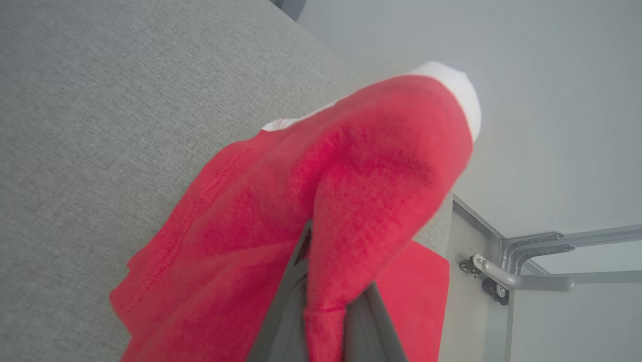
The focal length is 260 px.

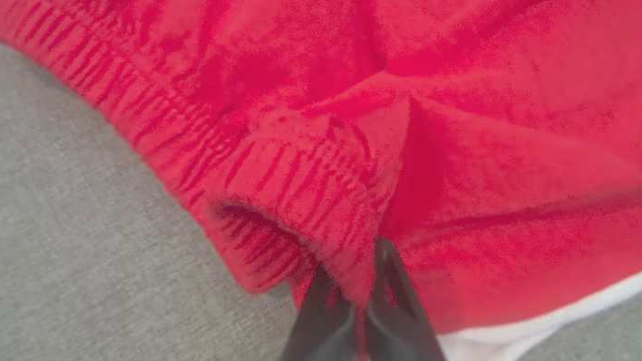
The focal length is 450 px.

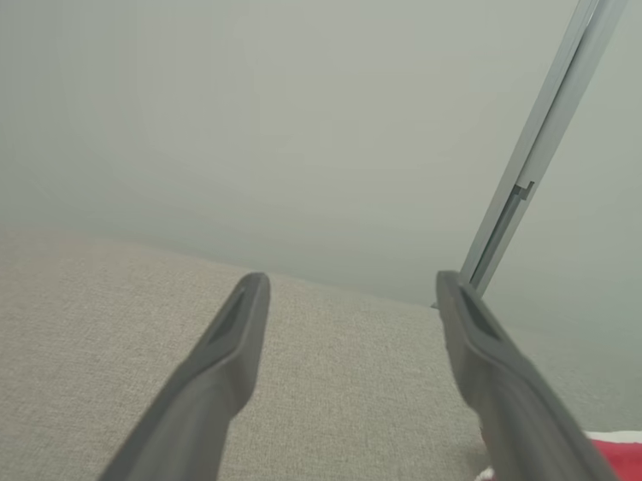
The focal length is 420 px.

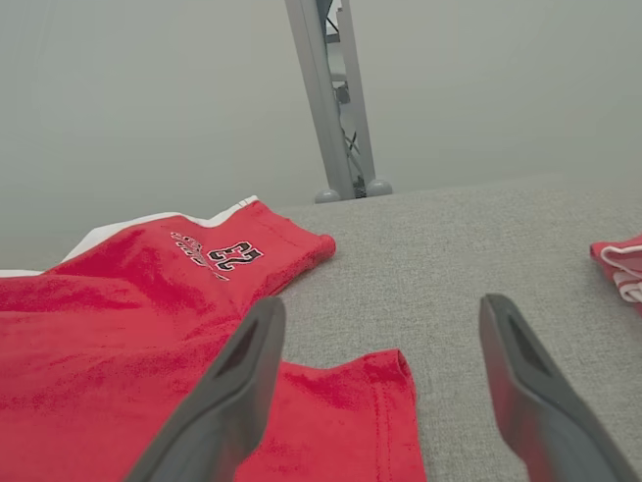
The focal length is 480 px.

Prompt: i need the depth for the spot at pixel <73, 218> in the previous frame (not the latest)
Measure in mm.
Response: 682 mm

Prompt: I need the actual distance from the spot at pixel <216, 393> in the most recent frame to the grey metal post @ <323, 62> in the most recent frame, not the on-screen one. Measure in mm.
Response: 581 mm

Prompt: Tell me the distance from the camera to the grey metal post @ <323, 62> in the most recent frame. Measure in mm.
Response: 605 mm

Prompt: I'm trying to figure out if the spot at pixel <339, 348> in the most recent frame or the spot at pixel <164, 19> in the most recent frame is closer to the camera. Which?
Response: the spot at pixel <339, 348> in the most recent frame

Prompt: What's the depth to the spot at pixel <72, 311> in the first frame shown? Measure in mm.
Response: 131 mm

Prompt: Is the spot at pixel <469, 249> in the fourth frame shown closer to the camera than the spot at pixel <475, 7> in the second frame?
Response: no

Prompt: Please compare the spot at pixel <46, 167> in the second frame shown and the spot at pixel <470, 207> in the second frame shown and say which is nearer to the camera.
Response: the spot at pixel <470, 207> in the second frame shown

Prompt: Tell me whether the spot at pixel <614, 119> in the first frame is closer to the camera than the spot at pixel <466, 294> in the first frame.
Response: yes

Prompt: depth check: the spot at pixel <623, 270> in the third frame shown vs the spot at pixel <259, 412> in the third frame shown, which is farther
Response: the spot at pixel <623, 270> in the third frame shown

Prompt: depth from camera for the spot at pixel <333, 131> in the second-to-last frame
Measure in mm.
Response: 635 mm

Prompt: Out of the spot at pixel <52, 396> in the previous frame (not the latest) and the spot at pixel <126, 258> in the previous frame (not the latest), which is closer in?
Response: the spot at pixel <52, 396> in the previous frame (not the latest)

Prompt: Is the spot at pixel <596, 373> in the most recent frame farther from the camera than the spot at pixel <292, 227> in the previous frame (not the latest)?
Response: no

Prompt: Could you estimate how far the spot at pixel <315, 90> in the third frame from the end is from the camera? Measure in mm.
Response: 119 mm

